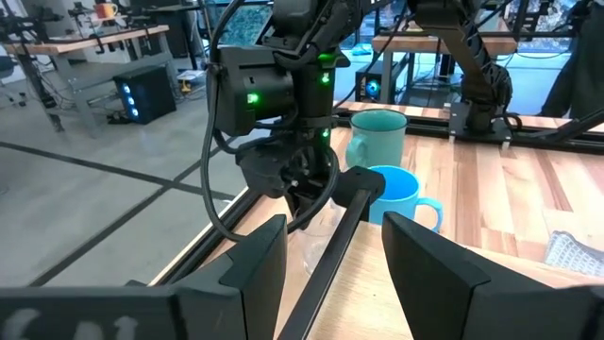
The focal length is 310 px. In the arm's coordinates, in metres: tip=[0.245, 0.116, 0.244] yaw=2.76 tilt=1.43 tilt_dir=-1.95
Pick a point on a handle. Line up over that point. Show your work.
Handle: pixel (425, 201)
Spot straight below the gripper: below the picture
Offset right in the picture ≈ 0.135 m
Offset up in the picture ≈ 0.243 m
Picture right, in the arm's axes = (cos(yaw), sin(yaw)) = (cos(2.76), sin(2.76)) = (-0.928, 0.372)
Picture up, in the arm's axes = (-sin(yaw), cos(yaw)) = (-0.372, -0.928)
Move = offset right × picture right + offset up × picture up = 0.135 × (-0.928, 0.372) + 0.243 × (-0.372, -0.928) = (-0.216, -0.175) m
Goal = tip + move = (0.245, 0.116) + (-0.216, -0.175) = (0.029, -0.059) m
Distance to move = √((-0.216)² + (-0.175)²) = 0.278 m
Already lined up (within 0.02 m)? 0.278 ≥ 0.02, so no
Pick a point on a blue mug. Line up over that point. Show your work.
Blue mug: pixel (391, 203)
Spot straight below the gripper: below the picture
Offset right in the picture ≈ 0.087 m
Offset up in the picture ≈ 0.229 m
Picture right, in the arm's axes = (cos(yaw), sin(yaw)) = (cos(2.76), sin(2.76)) = (-0.928, 0.372)
Picture up, in the arm's axes = (-sin(yaw), cos(yaw)) = (-0.372, -0.928)
Move = offset right × picture right + offset up × picture up = 0.087 × (-0.928, 0.372) + 0.229 × (-0.372, -0.928) = (-0.166, -0.180) m
Goal = tip + move = (0.245, 0.116) + (-0.166, -0.180) = (0.079, -0.064) m
Distance to move = √((-0.166)² + (-0.180)²) = 0.245 m
Already lined up (within 0.02 m)? 0.245 ≥ 0.02, so no
